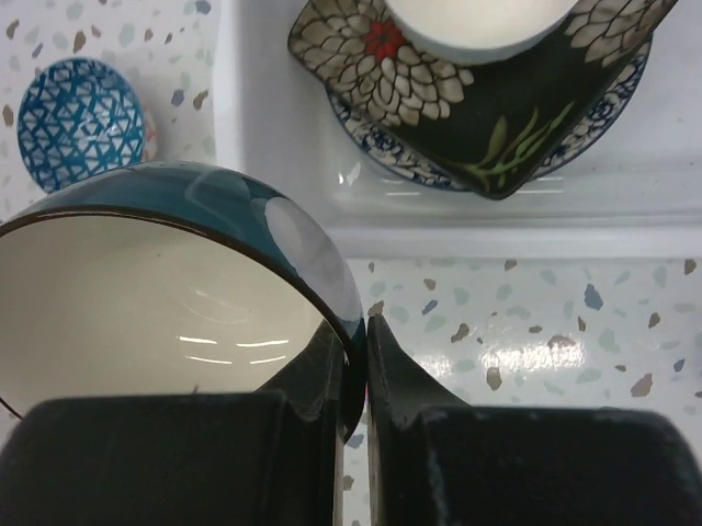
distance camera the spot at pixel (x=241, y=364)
16.3 cm.
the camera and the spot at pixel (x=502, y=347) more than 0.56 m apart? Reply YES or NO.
NO.
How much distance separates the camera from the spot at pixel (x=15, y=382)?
13.6 cm.
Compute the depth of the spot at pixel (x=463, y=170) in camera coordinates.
28.0 cm.
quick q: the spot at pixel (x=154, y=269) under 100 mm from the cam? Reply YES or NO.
NO.
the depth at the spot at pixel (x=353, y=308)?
12.3 cm.
